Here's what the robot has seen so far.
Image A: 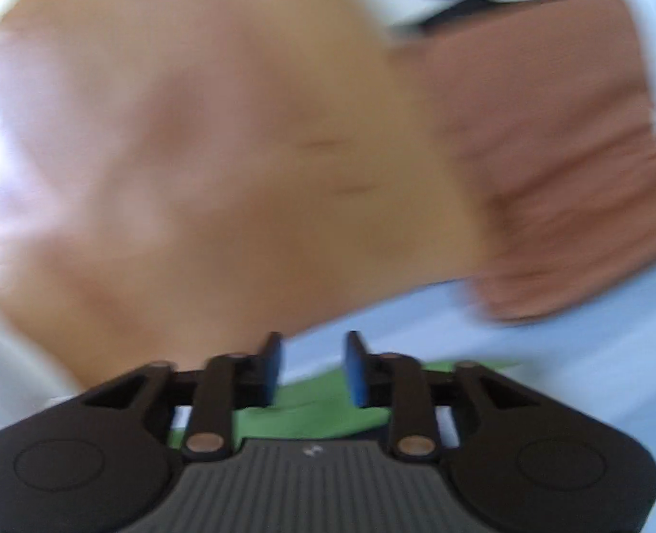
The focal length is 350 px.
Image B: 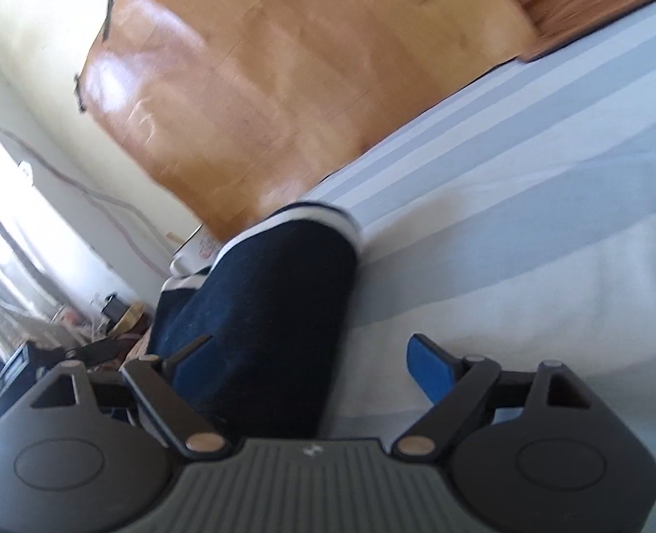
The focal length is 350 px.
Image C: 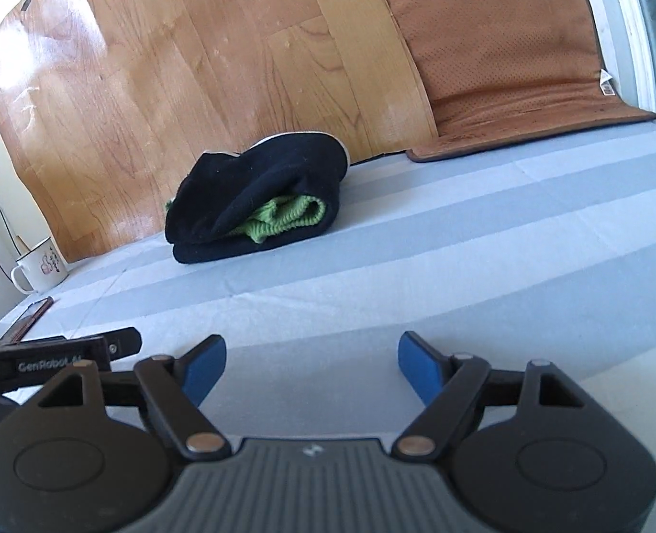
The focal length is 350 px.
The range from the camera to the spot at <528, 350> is 13.0 cm.
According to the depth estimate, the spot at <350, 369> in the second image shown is 19.1 cm from the camera.
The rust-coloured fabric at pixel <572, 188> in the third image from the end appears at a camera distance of 32.4 cm.
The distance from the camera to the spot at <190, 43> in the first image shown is 28.5 cm.
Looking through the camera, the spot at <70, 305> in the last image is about 39.4 cm away.
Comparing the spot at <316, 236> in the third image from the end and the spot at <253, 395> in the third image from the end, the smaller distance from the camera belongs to the spot at <253, 395> in the third image from the end.
